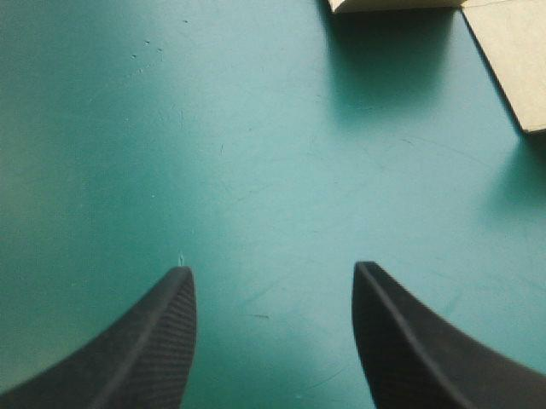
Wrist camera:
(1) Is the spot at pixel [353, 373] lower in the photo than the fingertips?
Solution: yes
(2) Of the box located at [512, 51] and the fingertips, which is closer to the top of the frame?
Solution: the box located at [512, 51]
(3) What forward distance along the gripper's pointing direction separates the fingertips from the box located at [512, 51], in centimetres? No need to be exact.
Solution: 19cm
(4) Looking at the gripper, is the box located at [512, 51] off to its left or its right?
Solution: right
